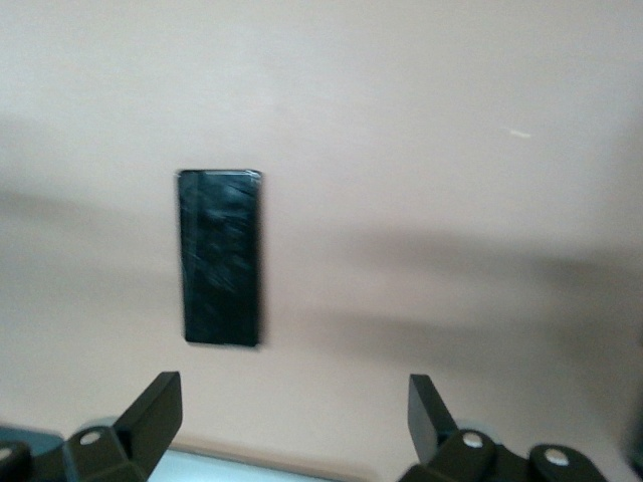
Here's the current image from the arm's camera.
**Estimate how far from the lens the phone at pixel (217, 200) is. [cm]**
~33.0 cm

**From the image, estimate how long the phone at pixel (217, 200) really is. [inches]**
~6.1 in

